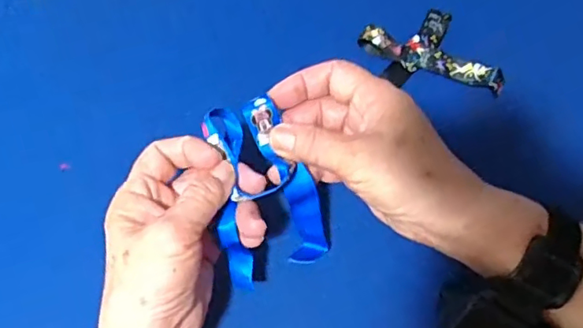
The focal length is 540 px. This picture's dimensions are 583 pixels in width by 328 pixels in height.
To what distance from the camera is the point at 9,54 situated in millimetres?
486

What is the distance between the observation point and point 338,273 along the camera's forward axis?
39.4 cm

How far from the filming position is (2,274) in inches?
16.80

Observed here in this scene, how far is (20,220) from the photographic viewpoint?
1.452 ft

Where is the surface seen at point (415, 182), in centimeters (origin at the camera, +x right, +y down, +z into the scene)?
(7.0, 1.0, 30.5)

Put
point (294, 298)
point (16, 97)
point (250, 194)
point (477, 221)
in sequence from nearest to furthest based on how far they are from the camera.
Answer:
1. point (477, 221)
2. point (250, 194)
3. point (294, 298)
4. point (16, 97)

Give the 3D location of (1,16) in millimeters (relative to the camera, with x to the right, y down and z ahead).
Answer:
(-269, -137, 500)

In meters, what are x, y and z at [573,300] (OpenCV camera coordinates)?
(0.166, 0.080, 0.317)

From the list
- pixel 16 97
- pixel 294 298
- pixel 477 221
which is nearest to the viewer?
pixel 477 221

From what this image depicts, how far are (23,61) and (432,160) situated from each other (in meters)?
0.380

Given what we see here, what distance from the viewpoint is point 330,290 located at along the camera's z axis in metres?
0.391

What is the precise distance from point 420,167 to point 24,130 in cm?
34.5

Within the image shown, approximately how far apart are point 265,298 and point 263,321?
0.016 m

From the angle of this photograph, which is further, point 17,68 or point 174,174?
point 17,68

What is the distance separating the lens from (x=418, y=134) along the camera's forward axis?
0.319m

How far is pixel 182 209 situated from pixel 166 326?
0.213 ft

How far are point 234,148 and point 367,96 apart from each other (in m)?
0.092

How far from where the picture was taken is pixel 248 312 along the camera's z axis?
1.237ft

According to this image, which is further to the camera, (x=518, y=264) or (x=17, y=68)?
(x=17, y=68)

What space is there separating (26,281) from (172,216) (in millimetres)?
202

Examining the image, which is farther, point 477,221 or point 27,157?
point 27,157

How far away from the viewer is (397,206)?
311 mm

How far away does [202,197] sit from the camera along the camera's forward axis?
12.56 inches
